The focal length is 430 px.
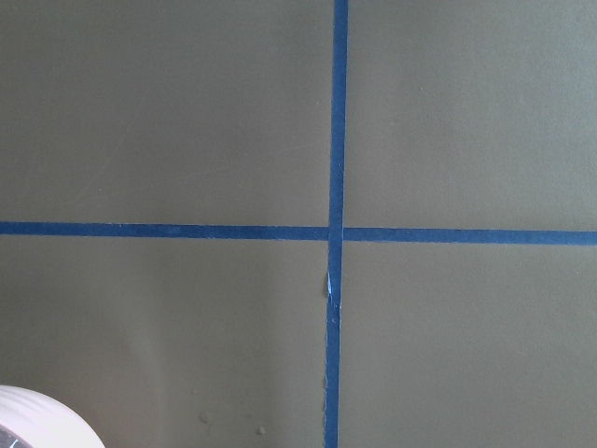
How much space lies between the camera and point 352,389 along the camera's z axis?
0.32m

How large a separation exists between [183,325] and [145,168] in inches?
4.79

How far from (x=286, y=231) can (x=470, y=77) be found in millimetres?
173

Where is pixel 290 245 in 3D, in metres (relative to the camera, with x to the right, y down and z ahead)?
(-0.007, 0.017, 0.322)

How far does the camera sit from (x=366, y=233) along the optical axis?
0.32 metres

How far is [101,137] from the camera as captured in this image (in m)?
0.33

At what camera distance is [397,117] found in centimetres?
31.5

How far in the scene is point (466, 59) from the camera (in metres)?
0.31

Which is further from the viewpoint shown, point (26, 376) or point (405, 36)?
point (26, 376)

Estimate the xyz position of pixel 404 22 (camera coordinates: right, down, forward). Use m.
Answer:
(0.076, -0.145, 0.312)

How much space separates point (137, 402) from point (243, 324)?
4.06 inches

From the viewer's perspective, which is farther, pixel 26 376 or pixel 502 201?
pixel 26 376

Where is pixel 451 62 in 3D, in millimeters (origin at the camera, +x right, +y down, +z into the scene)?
(110, -116, 311)

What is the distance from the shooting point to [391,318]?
1.050 ft

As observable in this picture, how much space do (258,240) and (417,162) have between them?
0.426 ft

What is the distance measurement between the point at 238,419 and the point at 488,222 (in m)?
0.24

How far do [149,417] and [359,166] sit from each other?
0.25m

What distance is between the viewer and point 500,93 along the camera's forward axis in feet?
1.02

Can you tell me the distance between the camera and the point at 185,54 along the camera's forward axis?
32.0cm

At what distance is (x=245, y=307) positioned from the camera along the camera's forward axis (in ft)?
1.06
